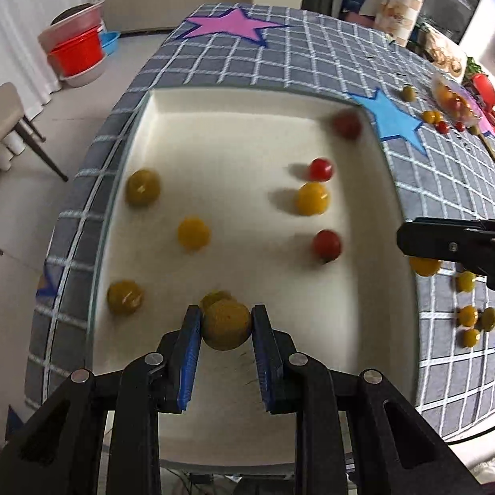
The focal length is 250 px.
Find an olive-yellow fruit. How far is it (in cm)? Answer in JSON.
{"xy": [227, 319], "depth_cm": 10.9}
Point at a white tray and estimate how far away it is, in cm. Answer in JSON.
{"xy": [229, 154], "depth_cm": 20.0}
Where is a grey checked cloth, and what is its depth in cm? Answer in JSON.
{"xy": [323, 55], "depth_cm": 27.8}
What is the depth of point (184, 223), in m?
0.161
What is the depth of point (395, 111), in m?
0.240
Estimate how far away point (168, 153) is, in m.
0.201
